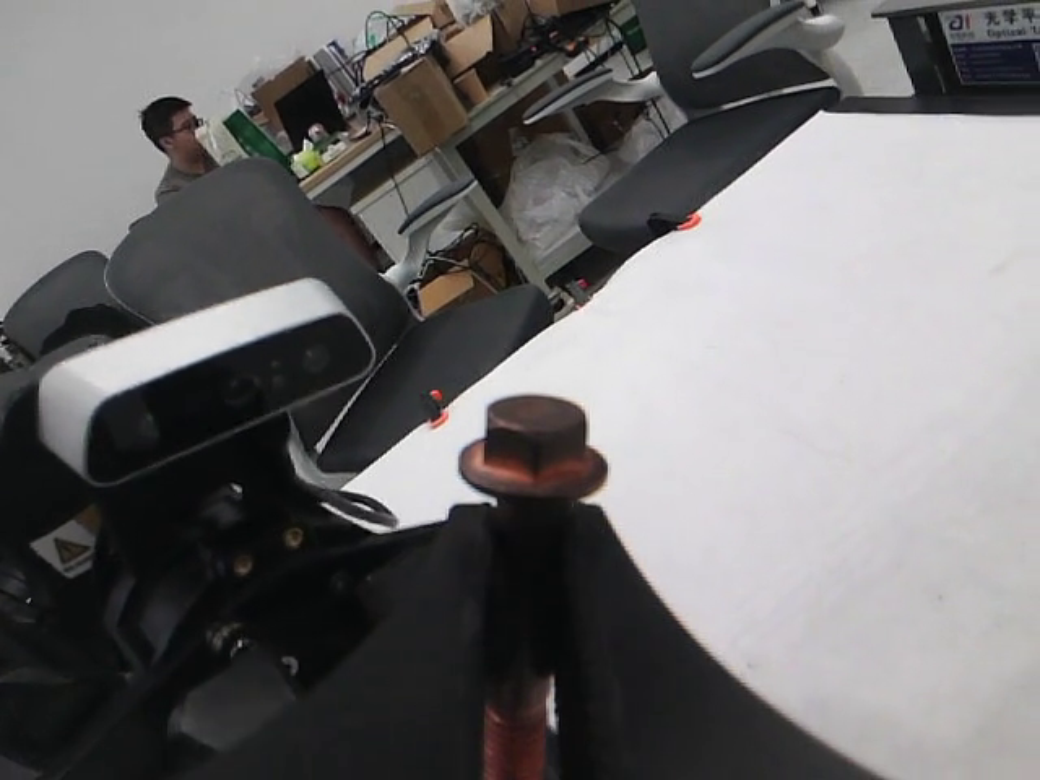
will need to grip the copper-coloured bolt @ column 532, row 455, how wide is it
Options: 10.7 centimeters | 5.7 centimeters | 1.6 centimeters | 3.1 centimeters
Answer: 1.6 centimeters
